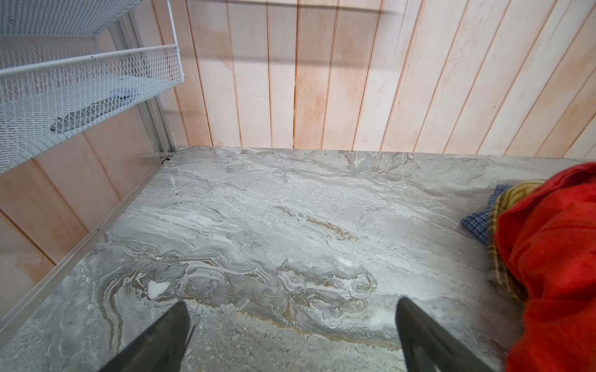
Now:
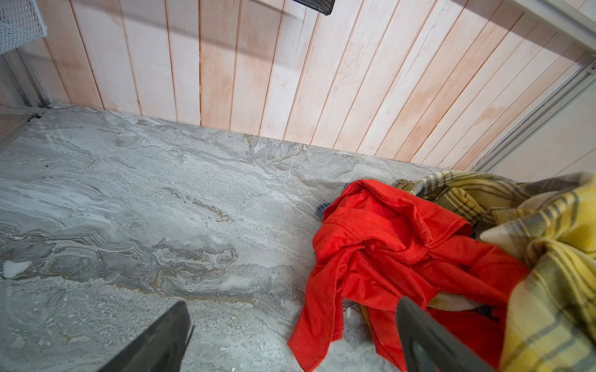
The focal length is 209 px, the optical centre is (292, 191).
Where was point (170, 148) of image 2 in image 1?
[273, 170]
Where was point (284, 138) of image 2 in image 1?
[381, 149]
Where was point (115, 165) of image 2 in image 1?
[228, 189]
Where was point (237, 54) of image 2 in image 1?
[331, 69]
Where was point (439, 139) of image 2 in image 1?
out of view
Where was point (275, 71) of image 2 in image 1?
[371, 77]
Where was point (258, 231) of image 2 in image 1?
[392, 250]
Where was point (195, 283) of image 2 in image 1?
[334, 316]
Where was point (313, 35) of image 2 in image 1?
[415, 26]
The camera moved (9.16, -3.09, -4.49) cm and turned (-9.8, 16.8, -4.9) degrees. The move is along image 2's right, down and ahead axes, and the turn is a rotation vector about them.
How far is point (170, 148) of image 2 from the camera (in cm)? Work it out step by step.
Same point in image 1: (273, 170)
Lens distortion: small
Corrected for the turn = (273, 170) rotated by (9.8, -16.8, 4.9) degrees = (209, 125)
Shift in x = 209 − 170 = 39 px
Pixels from centre = 209 − 292 = -83 px
Depth = (focal length × move right − pixels from centre × move ahead) / shift = (209 × 9.16 − (-83) × (-4.49)) / 39 = (1914.44 − 372.67) / 39 = 1541.77 / 39 = 39.5 cm
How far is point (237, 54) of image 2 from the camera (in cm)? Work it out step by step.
Same point in image 1: (331, 69)
Lens distortion: small, but non-square pixels can throw off triangulation
Estimated depth ≈ 40.9 cm
